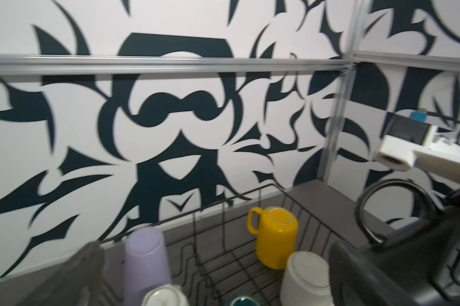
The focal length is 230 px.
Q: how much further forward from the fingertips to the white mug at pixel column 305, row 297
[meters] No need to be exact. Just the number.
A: 0.16
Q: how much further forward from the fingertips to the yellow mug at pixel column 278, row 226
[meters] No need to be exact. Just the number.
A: 0.28
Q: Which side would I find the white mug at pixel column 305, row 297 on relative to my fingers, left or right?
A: right
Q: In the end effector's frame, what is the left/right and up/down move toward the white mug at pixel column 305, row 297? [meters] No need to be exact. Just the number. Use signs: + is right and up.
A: [0.16, -0.32]
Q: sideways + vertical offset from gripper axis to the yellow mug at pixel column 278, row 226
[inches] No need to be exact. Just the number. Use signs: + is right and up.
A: [6, -12]
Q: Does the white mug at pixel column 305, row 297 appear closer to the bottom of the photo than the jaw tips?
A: yes
